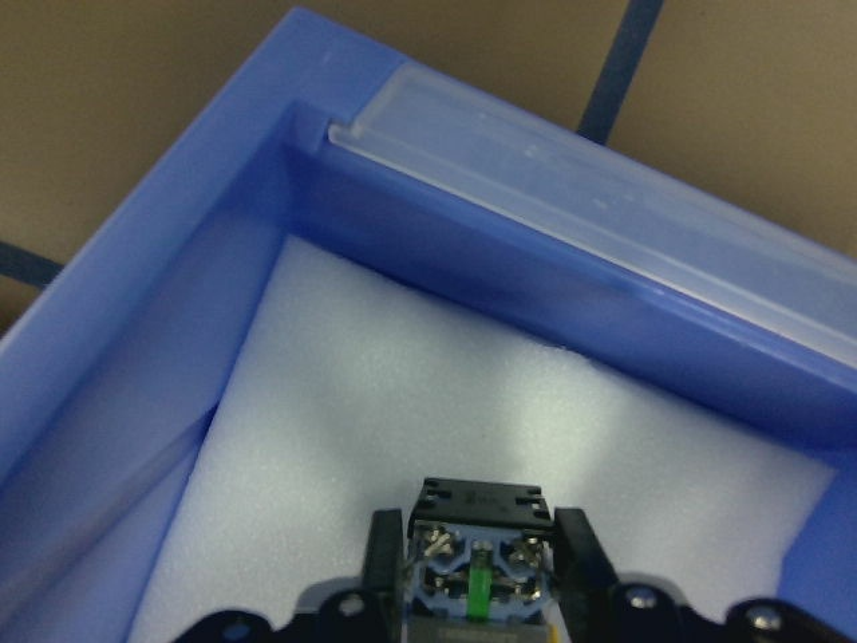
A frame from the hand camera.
Guess how far the white foam at pixel x=370, y=387 is from the lens. -> About 0.174 m
In the end effector frame, what up/down move lines me up with the white foam at pixel x=370, y=387? -> Up: 0.037 m
Must the end effector translate rightward to align with the white foam at pixel x=370, y=387? -> No
